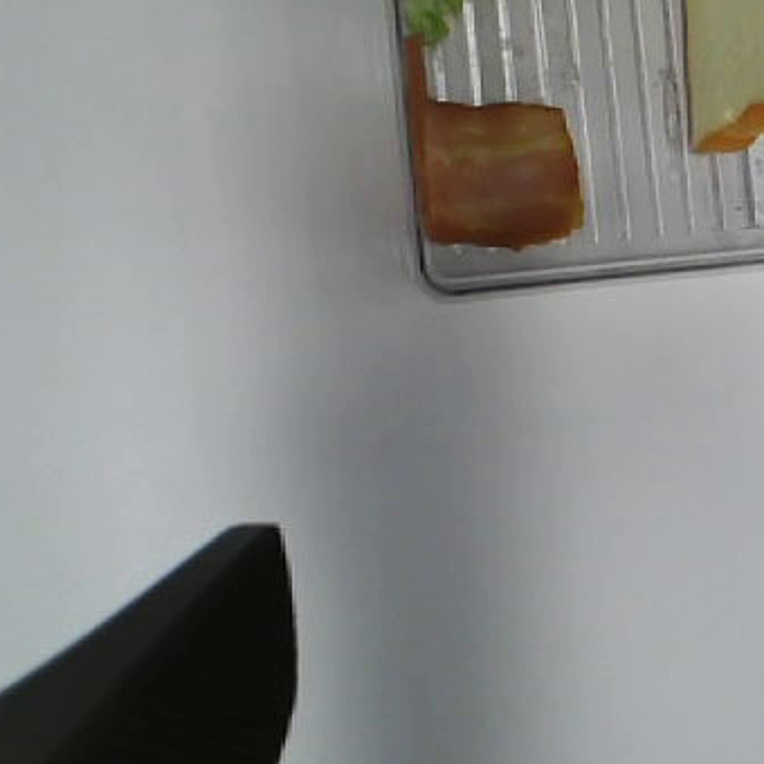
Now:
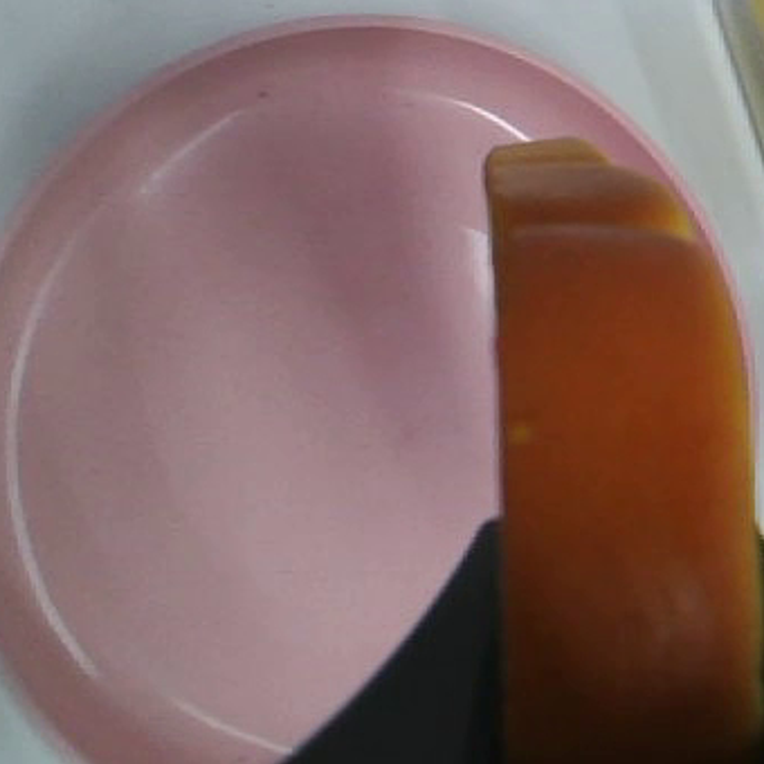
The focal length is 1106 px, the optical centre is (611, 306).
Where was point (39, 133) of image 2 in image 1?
out of view
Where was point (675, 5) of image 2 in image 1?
out of view
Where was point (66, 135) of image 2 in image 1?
out of view
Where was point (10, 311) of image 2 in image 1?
out of view
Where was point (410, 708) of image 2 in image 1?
on the gripper
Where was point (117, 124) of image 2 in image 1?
out of view
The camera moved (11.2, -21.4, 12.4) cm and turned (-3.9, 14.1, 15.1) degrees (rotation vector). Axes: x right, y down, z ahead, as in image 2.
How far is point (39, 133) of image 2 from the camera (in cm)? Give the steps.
Match in image 1: out of view, so can't triangulate
Estimated depth ~ 27.5 cm
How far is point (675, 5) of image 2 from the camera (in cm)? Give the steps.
Match in image 1: out of view, so can't triangulate
Estimated depth ~ 36.7 cm
